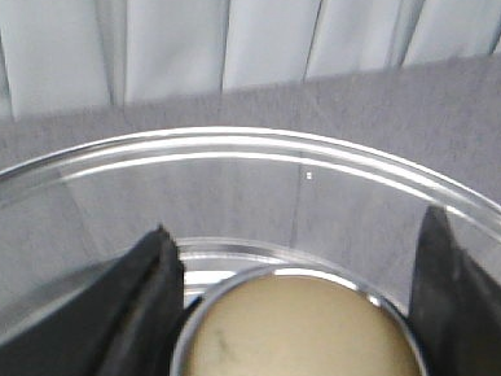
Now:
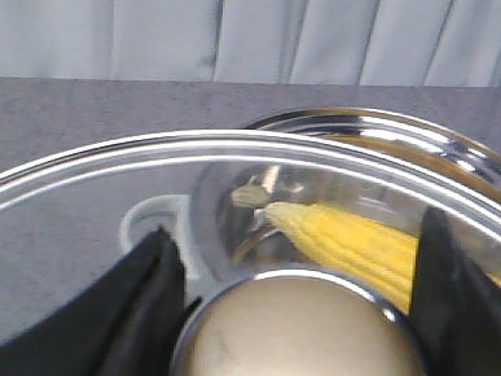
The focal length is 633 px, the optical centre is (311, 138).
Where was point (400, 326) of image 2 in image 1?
on the gripper
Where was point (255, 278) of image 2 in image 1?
moved
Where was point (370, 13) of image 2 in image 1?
out of view
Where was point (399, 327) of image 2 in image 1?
on the gripper
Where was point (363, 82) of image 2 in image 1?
[226, 86]
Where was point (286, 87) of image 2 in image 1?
[122, 109]
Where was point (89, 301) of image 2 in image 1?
on the gripper
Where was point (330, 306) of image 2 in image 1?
moved
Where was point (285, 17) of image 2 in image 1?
[101, 21]
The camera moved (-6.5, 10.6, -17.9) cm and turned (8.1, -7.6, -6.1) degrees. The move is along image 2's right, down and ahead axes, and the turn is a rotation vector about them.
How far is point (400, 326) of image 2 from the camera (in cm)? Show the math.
Match in image 1: it moves with the camera, so can't triangulate
Depth by eye ≈ 10.5 cm
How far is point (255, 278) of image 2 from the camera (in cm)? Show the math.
Match in image 1: it moved, so can't triangulate
Depth by eye ≈ 10.7 cm
